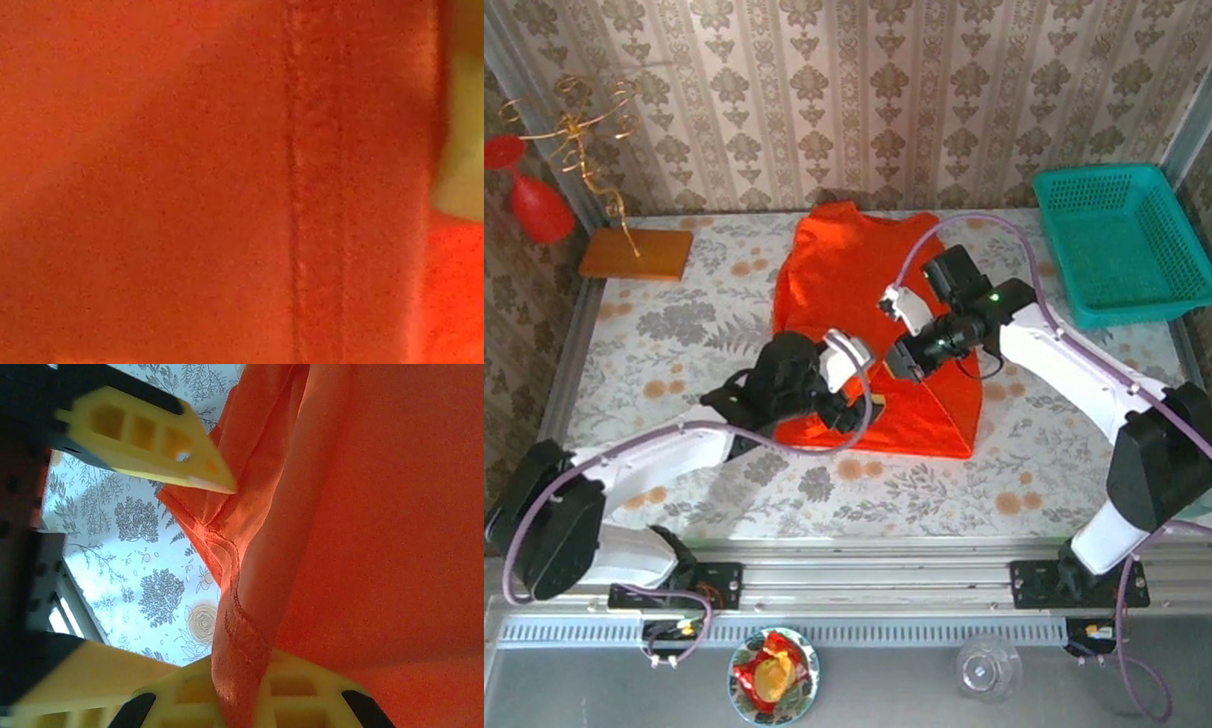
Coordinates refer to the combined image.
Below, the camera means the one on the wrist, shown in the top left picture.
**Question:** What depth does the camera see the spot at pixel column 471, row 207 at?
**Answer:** Close to 75 millimetres.

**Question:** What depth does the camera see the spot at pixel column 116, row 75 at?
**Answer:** Close to 300 millimetres.

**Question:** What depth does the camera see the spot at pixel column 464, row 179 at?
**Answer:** Close to 68 millimetres.

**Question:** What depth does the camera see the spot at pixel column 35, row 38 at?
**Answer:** Close to 319 millimetres.

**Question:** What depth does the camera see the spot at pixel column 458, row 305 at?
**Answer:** Close to 234 millimetres.

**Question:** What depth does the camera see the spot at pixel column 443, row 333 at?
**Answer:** Close to 230 millimetres.

